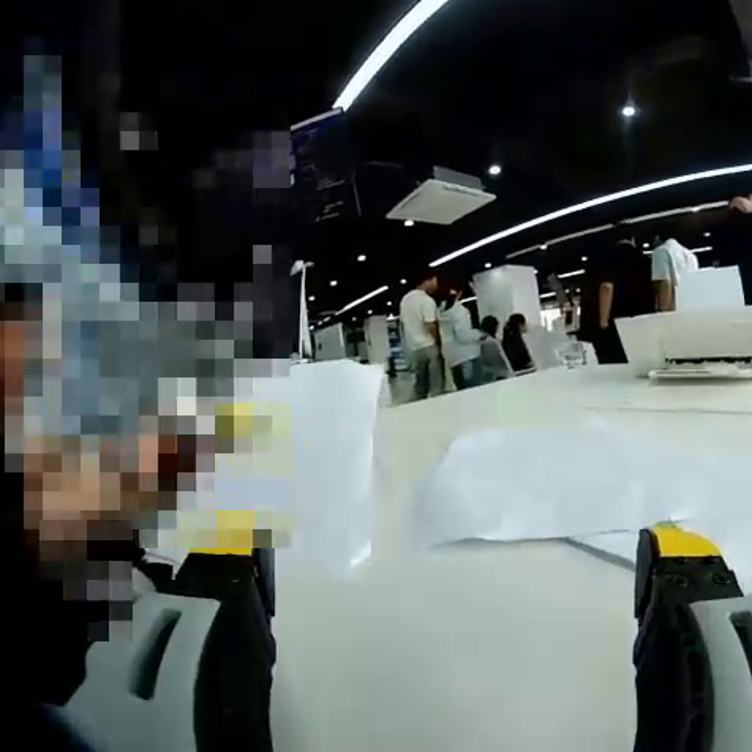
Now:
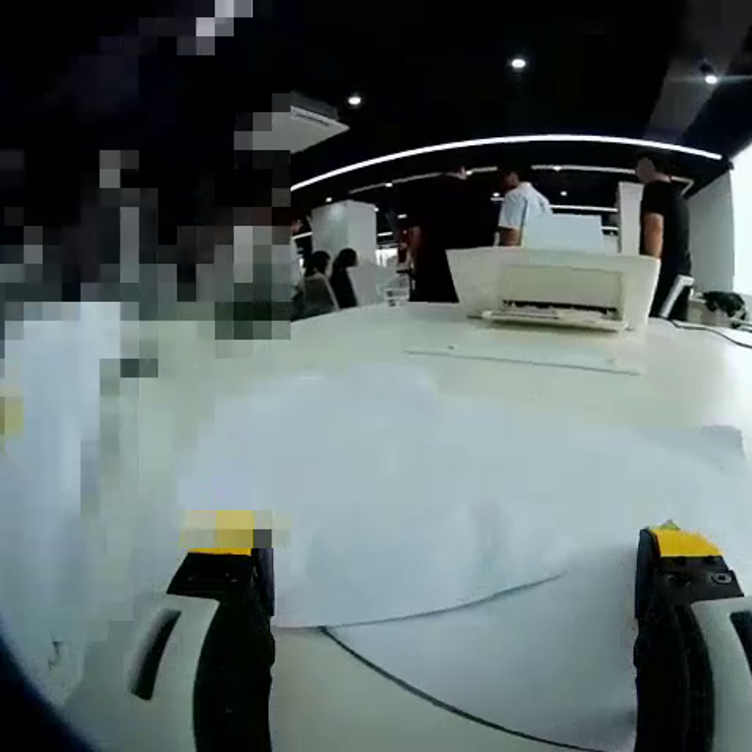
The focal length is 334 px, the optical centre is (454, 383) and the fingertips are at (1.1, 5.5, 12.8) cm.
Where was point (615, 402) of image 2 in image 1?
[747, 433]
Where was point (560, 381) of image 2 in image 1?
[707, 424]
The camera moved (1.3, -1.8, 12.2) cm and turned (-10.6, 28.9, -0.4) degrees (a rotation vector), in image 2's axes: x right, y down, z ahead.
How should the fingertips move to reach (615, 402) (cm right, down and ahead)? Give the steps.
Match in image 1: (747, 433)
Lens distortion: too large to triangulate
Depth by eye ≈ 25.2 cm
Right of the camera ≈ 13.3 cm
Down from the camera ≈ 1.6 cm
Offset = (right, down, depth) - fingertips = (13.3, 1.6, 25.2) - (1.1, 5.5, 12.8) = (12.2, -3.9, 12.4) cm
Between the fingers? no
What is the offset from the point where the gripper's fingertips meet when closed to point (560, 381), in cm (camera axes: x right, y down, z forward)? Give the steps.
Match in image 1: (707, 424)
Lens distortion: too large to triangulate
Depth by eye ≈ 30.5 cm
Right of the camera ≈ 10.0 cm
Down from the camera ≈ -0.2 cm
Offset = (right, down, depth) - fingertips = (10.0, -0.2, 30.5) - (1.1, 5.5, 12.8) = (8.9, -5.7, 17.7) cm
Between the fingers? no
